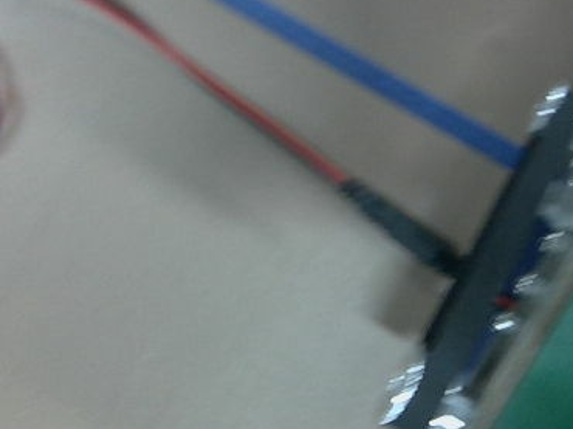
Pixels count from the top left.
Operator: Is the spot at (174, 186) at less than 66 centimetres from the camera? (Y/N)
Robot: Y
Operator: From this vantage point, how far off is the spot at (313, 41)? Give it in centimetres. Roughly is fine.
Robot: It's 27 centimetres away.
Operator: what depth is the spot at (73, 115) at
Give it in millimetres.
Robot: 288 millimetres from the camera.
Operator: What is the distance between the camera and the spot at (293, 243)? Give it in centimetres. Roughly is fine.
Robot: About 28 centimetres.
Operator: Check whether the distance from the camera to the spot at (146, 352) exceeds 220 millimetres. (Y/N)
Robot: Y
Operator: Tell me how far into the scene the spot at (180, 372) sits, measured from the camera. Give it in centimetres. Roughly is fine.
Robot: About 29 centimetres.
